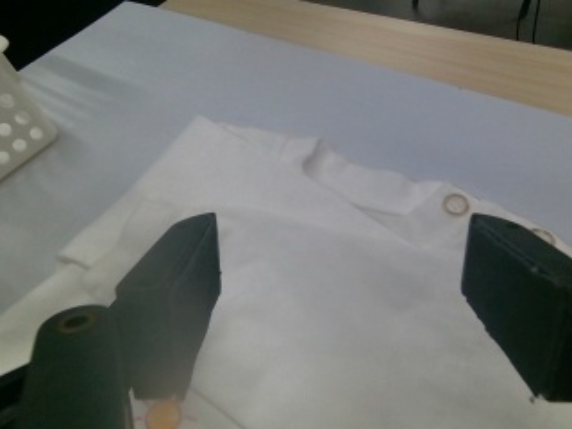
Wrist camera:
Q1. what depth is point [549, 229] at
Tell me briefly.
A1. 7 inches.

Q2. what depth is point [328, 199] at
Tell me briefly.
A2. 8 inches.

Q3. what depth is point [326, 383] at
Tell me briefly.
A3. 6 inches.

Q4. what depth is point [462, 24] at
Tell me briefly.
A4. 56 inches.

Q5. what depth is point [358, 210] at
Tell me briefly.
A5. 8 inches.

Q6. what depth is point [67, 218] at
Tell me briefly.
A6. 10 inches.

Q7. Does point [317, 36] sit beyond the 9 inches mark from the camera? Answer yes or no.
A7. yes

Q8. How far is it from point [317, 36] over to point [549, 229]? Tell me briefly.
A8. Around 11 inches.

